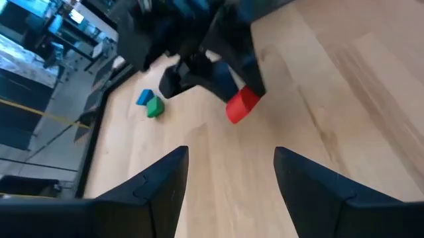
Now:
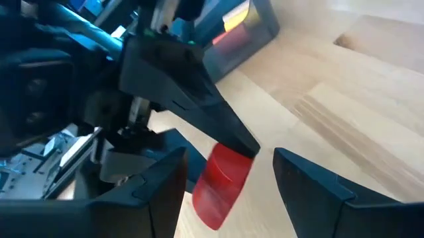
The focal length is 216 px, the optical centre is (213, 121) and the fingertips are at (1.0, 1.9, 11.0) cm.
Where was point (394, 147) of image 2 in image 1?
[407, 106]
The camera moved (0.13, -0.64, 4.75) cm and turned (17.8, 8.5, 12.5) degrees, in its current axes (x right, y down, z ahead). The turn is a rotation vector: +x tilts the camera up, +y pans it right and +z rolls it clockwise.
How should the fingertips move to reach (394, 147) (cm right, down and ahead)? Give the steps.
Match in image 1: (407, 106)
Lens distortion: small
Without the rotation = (407, 106) rotated by (-17.8, -8.5, -12.5) degrees = (356, 137)
Disparity in x = 356 - 394 = -38 px
Pixels from centre = 356 - 213 = 143 px
Depth = (focal length × move right - pixels from centre × move ahead) / disparity = (216 × 0.13 - 143 × 4.75) / (-38) = (28.08 - 679.25) / (-38) = -651.17 / (-38) = 17.1 cm
Right of the camera ≈ 14.6 cm
Down from the camera ≈ 2.1 cm
Offset = (right, down, depth) - fingertips = (14.6, 2.1, 17.1) - (1.0, 1.9, 11.0) = (13.6, 0.2, 6.1) cm
Is that point where the fingertips would close? no
